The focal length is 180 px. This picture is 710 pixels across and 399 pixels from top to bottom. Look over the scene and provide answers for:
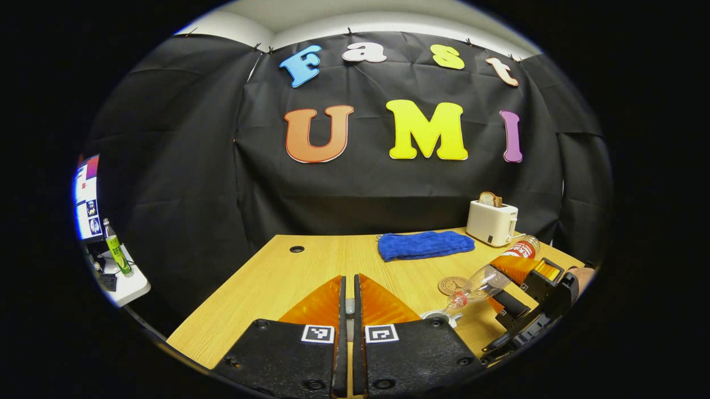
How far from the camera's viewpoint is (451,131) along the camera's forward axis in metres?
0.625

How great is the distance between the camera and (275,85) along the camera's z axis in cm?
66.9

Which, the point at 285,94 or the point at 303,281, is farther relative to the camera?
the point at 285,94

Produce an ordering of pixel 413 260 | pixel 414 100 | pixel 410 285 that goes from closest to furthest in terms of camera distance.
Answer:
pixel 410 285 < pixel 413 260 < pixel 414 100

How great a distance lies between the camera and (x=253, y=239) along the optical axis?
735mm

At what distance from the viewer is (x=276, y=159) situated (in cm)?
68.8

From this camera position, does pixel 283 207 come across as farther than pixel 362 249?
Yes

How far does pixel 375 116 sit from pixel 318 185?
39.9 centimetres

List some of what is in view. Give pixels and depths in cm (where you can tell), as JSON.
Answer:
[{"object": "wooden table", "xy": [263, 290], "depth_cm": 32.8}, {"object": "monitor", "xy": [86, 196]}]

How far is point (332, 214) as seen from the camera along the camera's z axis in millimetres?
718

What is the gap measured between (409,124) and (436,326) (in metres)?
0.745

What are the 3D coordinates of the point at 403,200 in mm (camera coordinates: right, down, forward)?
(188, 6, 687)

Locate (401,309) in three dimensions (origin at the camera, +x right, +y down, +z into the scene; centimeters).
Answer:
(2.6, 6.8, 7.9)

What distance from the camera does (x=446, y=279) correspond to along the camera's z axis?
365mm

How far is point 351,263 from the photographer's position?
19.27 inches

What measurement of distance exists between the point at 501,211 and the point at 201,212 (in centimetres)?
108.8

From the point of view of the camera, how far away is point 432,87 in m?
0.607

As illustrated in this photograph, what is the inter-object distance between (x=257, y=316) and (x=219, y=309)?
3.56 inches
